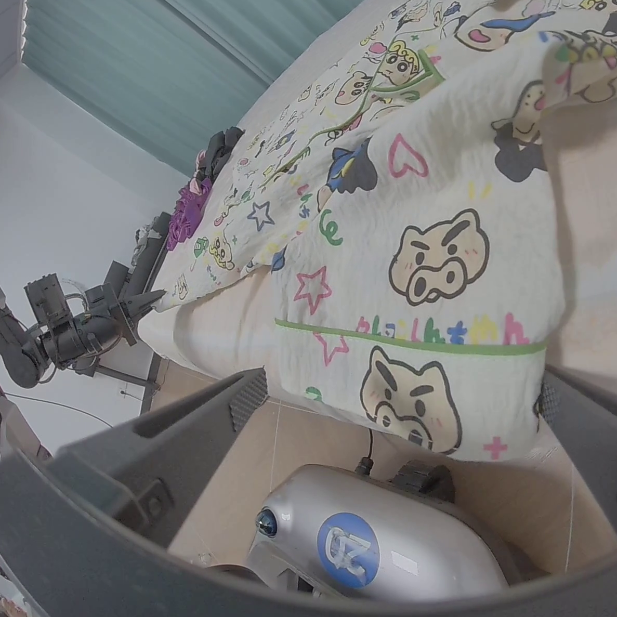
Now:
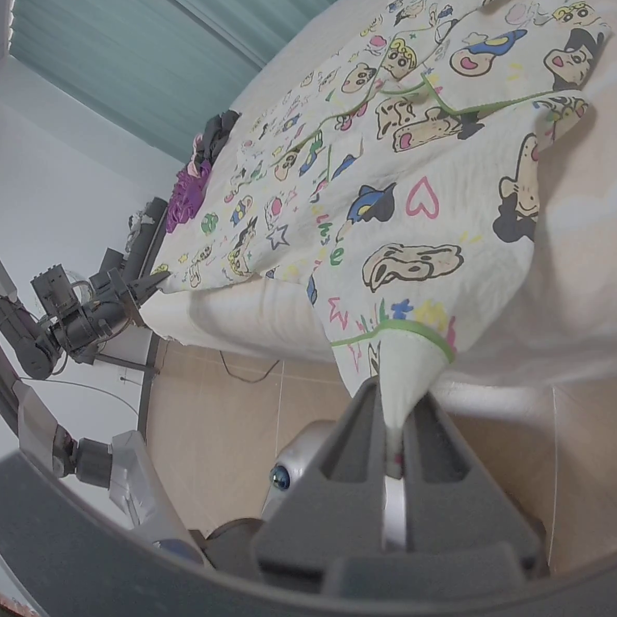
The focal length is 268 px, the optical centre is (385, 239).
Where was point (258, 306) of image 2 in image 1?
[233, 351]
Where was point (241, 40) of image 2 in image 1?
[249, 57]
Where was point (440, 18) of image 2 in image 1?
[445, 17]
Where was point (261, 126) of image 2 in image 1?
[259, 143]
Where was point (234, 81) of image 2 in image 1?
[240, 98]
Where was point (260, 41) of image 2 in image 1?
[267, 58]
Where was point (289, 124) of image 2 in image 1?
[283, 141]
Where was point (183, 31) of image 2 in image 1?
[192, 48]
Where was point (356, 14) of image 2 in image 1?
[360, 27]
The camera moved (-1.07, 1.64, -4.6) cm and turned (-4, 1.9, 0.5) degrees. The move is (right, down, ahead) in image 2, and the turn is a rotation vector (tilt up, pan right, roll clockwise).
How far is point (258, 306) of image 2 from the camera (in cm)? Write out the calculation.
Match in image 1: (233, 351)
Lens distortion: too large to triangulate
Depth by eye ≈ 25.7 cm
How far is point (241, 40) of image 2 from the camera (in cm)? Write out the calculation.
Match in image 1: (249, 57)
Lens distortion: too large to triangulate
Depth by eye ≈ 136.2 cm
